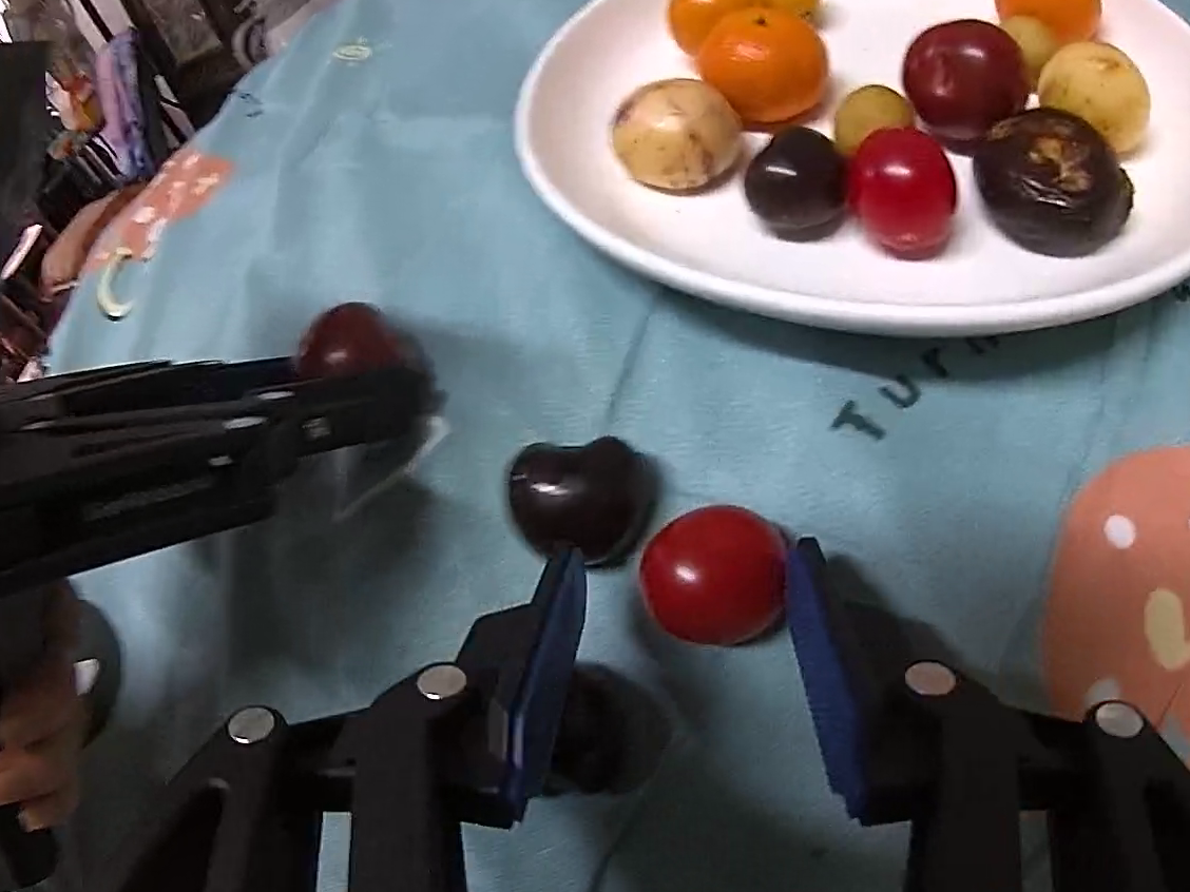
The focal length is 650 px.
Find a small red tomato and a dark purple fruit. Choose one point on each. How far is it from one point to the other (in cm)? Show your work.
Small red tomato: pixel (712, 573), depth ≈ 12.0 cm
Dark purple fruit: pixel (578, 496), depth ≈ 13.4 cm
Difference in the image plane ≈ 3.0 cm
Depth difference = 13.4 - 12.0 = 1.4 cm
Straight-line distance = √(difference in the image plane² + depth difference²) = √(3.0² + 1.4²) = 3.3 cm
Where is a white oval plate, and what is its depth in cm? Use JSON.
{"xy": [1179, 233], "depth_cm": 12.8}
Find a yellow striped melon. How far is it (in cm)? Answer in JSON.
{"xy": [675, 133], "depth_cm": 18.0}
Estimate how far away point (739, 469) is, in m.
0.149
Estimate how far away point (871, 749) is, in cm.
6.7
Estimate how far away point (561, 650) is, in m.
0.096
